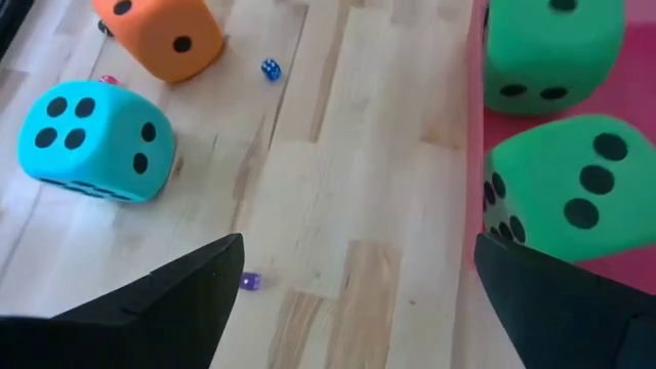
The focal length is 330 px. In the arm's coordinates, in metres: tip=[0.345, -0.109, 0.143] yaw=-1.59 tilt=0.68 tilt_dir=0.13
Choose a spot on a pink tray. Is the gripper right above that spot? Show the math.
Pink tray: pixel (622, 98)
Going straight down, the gripper lands at: (368, 276)
Error right in the image ≈ 0.212 m
Error up in the image ≈ 0.137 m
Image right, in the arm's axes = (cos(yaw), sin(yaw)) = (cos(-1.59), sin(-1.59)) = (-0.019, -1.000)
Image up, in the arm's axes = (-sin(yaw), cos(yaw)) = (1.000, -0.019)
Move = error right × image right + error up × image up = 0.212 × (-0.019, -1.000) + 0.137 × (1.000, -0.019) = (0.133, -0.215) m
New position = tip + move = (0.345, -0.109) + (0.133, -0.215) = (0.478, -0.324) m
Length of the move = √(0.133² + (-0.215)²) = 0.253 m
Lined up (within 0.02 m)? 0.253 ≥ 0.02, so no
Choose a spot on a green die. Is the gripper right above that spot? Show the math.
Green die: pixel (555, 37)
Going straight down, the gripper lands at: (368, 276)
Error right in the image ≈ 0.123 m
Error up in the image ≈ 0.138 m
Image right, in the arm's axes = (cos(yaw), sin(yaw)) = (cos(-1.59), sin(-1.59)) = (-0.019, -1.000)
Image up, in the arm's axes = (-sin(yaw), cos(yaw)) = (1.000, -0.019)
Move = error right × image right + error up × image up = 0.123 × (-0.019, -1.000) + 0.138 × (1.000, -0.019) = (0.136, -0.126) m
New position = tip + move = (0.345, -0.109) + (0.136, -0.126) = (0.481, -0.235) m
Length of the move = √(0.136² + (-0.126)²) = 0.185 m
Lined up (within 0.02 m)? 0.185 ≥ 0.02, so no
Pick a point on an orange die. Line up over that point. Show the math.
Orange die: pixel (167, 31)
Going straight down, the gripper lands at: (368, 276)
Error right in the image ≈ -0.166 m
Error up in the image ≈ 0.203 m
Image right, in the arm's axes = (cos(yaw), sin(yaw)) = (cos(-1.59), sin(-1.59)) = (-0.019, -1.000)
Image up, in the arm's axes = (-sin(yaw), cos(yaw)) = (1.000, -0.019)
Move = error right × image right + error up × image up = -0.166 × (-0.019, -1.000) + 0.203 × (1.000, -0.019) = (0.206, 0.162) m
New position = tip + move = (0.345, -0.109) + (0.206, 0.162) = (0.551, 0.053) m
Length of the move = √(0.206² + 0.162²) = 0.262 m
Lined up before the move (within 0.02 m)? 0.262 ≥ 0.02, so no
